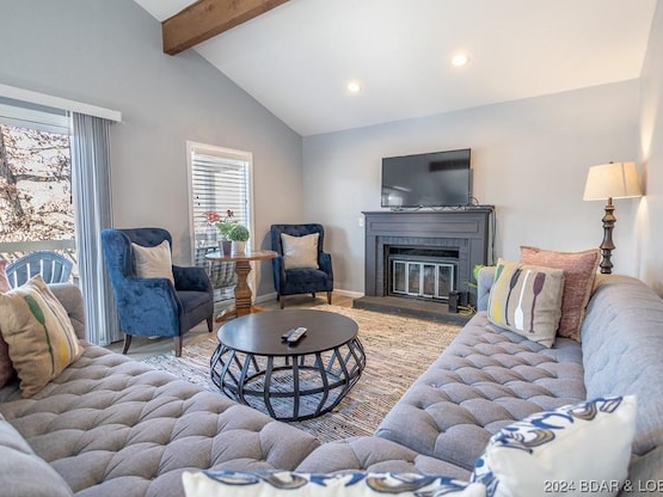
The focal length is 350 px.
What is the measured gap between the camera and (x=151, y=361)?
110 inches

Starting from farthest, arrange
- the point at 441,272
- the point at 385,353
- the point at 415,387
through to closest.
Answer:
the point at 441,272 > the point at 385,353 > the point at 415,387

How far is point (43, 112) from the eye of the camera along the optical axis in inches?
109

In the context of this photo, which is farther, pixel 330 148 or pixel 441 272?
pixel 330 148

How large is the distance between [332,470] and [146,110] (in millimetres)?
3663

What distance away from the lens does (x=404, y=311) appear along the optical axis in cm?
401

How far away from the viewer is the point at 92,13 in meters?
2.97

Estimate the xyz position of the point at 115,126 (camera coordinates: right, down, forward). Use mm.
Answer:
(-1990, -1128, 3187)

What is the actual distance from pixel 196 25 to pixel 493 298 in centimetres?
349

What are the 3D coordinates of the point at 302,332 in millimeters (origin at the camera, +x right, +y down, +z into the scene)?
(-167, 491, 2027)

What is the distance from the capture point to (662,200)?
6.69 feet

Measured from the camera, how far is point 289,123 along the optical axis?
198 inches

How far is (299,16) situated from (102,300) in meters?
3.17

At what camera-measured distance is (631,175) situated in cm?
261

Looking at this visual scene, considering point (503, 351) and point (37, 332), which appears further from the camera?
point (503, 351)

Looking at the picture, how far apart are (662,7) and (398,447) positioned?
309 cm

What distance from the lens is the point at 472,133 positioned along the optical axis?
157 inches

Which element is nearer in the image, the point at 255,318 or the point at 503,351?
the point at 503,351

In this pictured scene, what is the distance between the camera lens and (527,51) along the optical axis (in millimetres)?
3117

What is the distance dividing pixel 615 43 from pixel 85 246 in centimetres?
479

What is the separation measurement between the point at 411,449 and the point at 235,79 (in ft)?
14.3

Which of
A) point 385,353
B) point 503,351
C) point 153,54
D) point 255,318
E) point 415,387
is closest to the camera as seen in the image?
point 415,387

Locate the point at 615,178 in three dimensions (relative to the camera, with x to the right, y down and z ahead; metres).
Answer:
(2.15, -0.53, 2.62)
